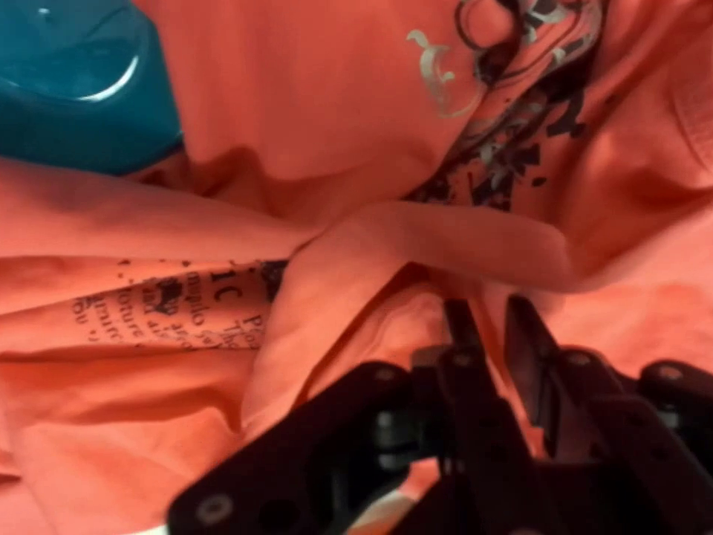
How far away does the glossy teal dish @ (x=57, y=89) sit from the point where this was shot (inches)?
7.0 inches.
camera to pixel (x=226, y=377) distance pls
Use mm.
241 millimetres.
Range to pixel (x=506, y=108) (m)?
0.172 metres.
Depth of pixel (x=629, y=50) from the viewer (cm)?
16.0 centimetres.
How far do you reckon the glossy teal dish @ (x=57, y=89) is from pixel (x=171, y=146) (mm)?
37 millimetres.
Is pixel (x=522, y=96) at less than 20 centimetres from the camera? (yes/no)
Yes.
